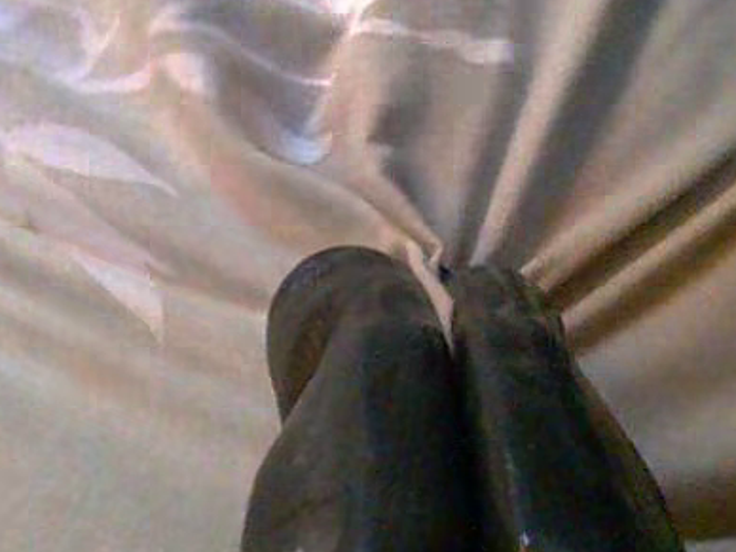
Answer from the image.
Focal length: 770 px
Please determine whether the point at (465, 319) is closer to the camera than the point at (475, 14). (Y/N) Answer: Y
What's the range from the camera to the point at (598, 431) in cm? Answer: 6.5
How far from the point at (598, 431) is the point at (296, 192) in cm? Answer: 6.1
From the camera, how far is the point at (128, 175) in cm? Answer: 11.7
